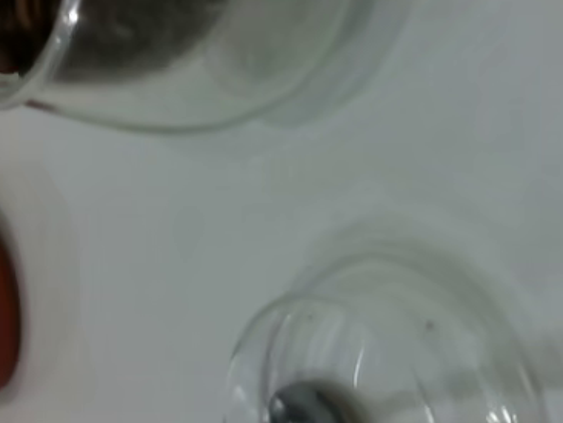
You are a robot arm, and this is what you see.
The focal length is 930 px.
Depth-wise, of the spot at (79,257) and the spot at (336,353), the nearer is the spot at (336,353).
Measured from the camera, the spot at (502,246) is 20.3 centimetres away.
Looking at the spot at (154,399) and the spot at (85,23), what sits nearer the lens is the spot at (85,23).
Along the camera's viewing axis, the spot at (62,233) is 35.8 centimetres out.
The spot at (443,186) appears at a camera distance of 21.5 centimetres.
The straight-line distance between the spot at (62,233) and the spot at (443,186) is 18.8 centimetres.
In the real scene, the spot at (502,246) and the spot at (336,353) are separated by 6.2 centimetres, point to point.
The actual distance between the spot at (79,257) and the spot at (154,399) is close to 6.6 centimetres.
